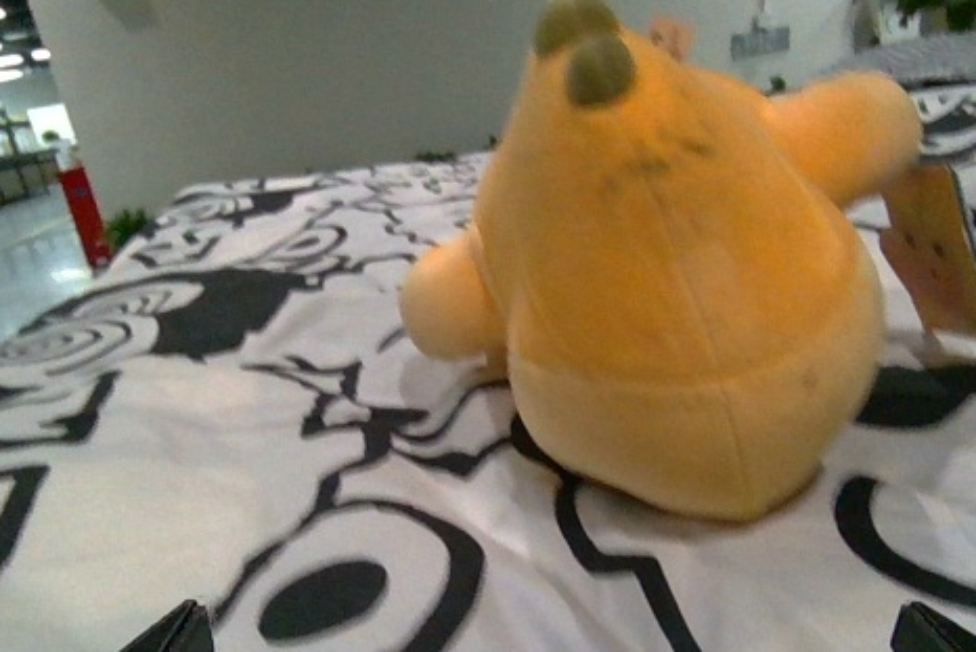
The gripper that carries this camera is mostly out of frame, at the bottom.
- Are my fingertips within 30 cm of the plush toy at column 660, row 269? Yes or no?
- Yes.
